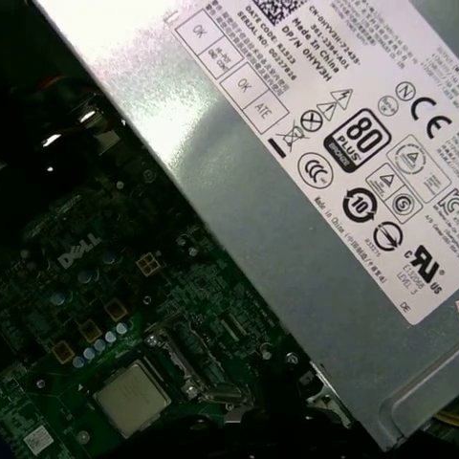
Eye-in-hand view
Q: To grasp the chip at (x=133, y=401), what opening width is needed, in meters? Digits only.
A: 0.033
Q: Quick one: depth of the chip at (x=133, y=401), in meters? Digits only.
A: 0.206
